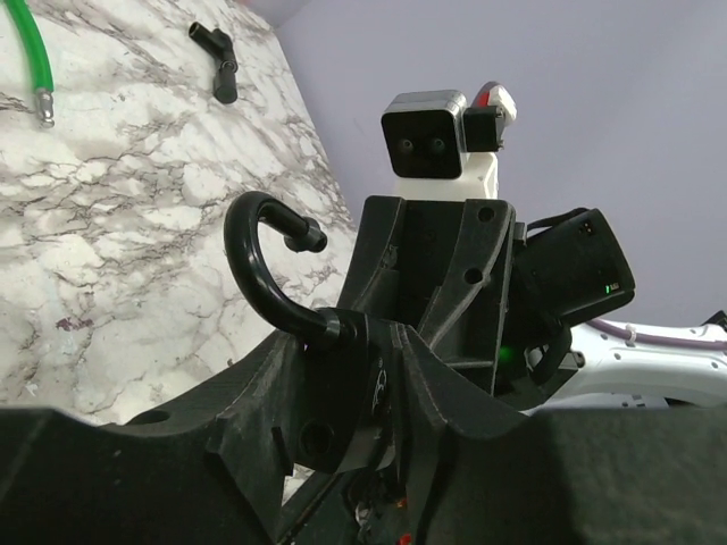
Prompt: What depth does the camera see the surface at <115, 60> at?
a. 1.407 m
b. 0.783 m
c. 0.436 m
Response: c

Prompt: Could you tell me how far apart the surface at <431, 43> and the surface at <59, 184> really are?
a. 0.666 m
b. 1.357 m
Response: a

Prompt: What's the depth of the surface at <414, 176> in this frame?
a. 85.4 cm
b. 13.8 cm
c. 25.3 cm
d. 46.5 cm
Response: c

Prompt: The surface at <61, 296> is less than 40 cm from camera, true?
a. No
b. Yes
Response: b

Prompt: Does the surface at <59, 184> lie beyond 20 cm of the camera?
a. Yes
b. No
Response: a

